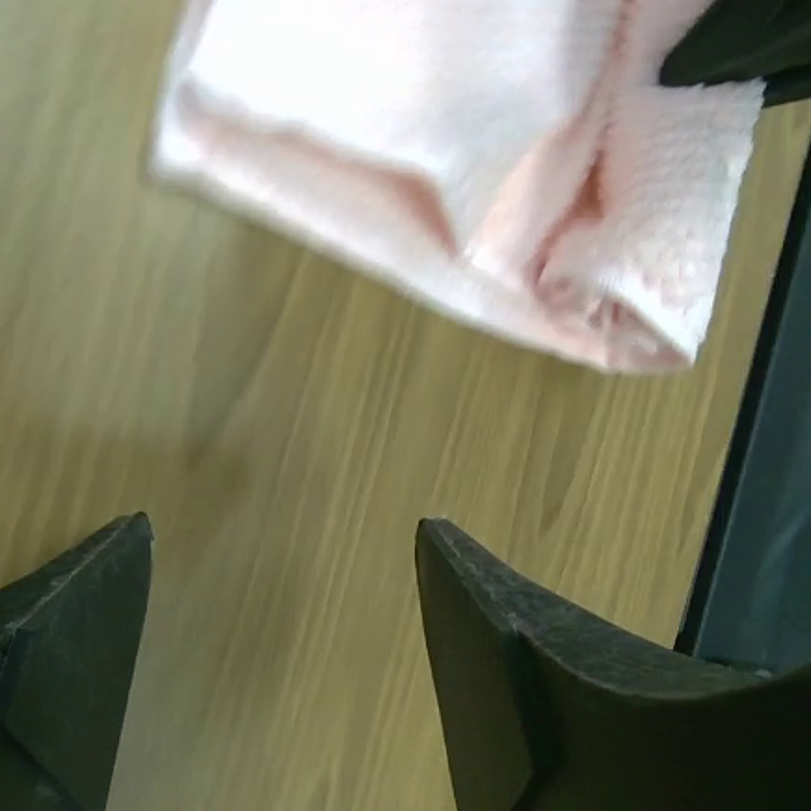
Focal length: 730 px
Q1. Can you confirm the pink towel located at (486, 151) lies to the right of the end effector? (Y/N)
A1. Y

Q2. In the approach direction, what's the distance between the fingertips and the pink towel in cm? Number only.
A2. 11.0

